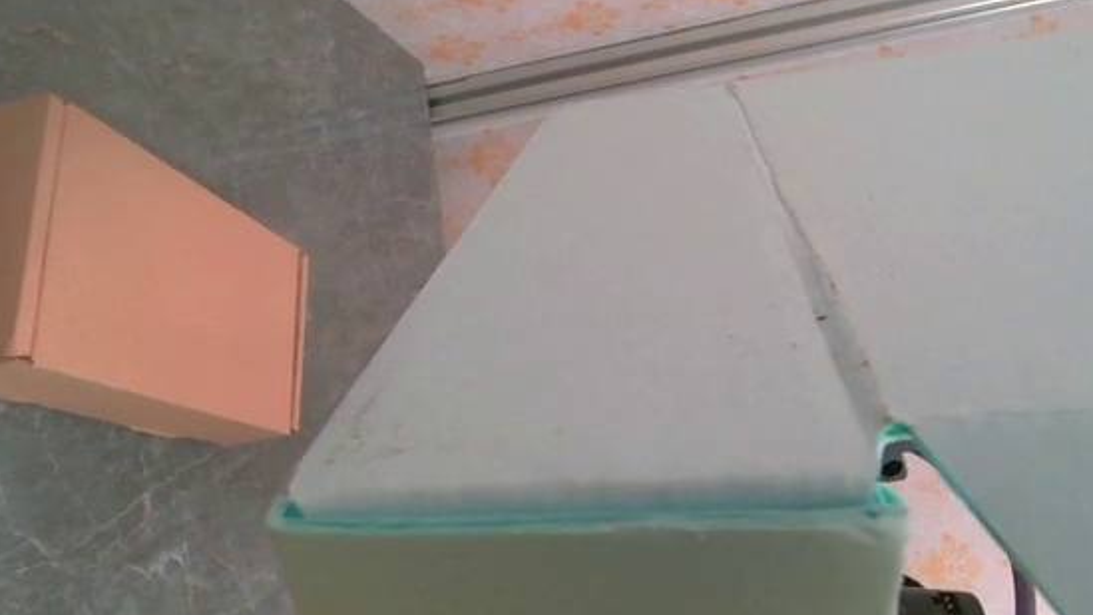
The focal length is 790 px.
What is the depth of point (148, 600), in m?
0.349
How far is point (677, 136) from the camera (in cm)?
11.0
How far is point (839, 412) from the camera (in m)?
0.053
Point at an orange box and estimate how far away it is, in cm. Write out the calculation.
Location: (146, 307)
Opposite edges: (145, 150), (145, 428)
Apparent size = 428 - 150 = 278 px
Actual size: about 11.9 cm
Distance from the camera = focal length * actual size / apparent size = 790 * 11.9 / 278 = 33.8 cm
